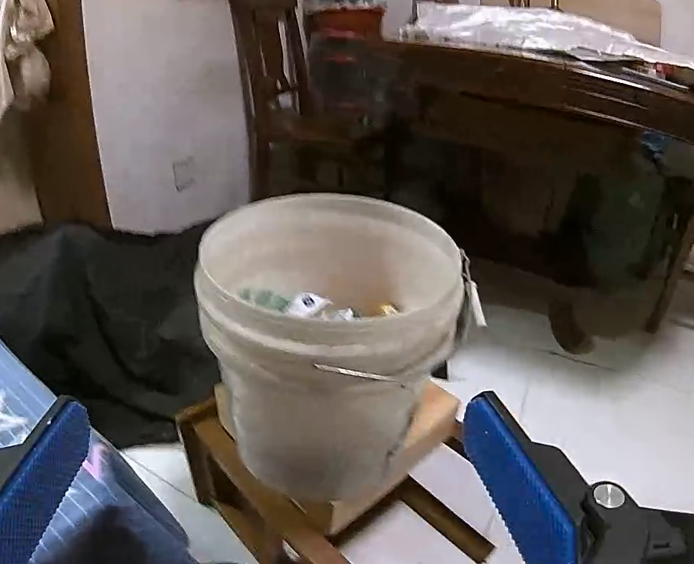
I need the actual distance from the bucket at (326, 344) to the spot at (649, 322), not the on-screen one. Answer in a sentence.
Answer: A string stretched from the bucket at (326, 344) to the spot at (649, 322) would measure 1.360 m.
Tell me the distance from the camera to the bucket at (326, 344). Answer in a sentence.
Answer: The range from the camera to the bucket at (326, 344) is 0.338 m.
What distance is the spot at (645, 193) from the camera at? Answer in a sentence.
Answer: The z-distance from the camera to the spot at (645, 193) is 1.300 m.
Depth of the spot at (673, 320) minus depth of the spot at (521, 116)? Answer in a sentence.
Answer: Relative to the camera, the spot at (673, 320) is deeper than the spot at (521, 116) by 0.469 m.
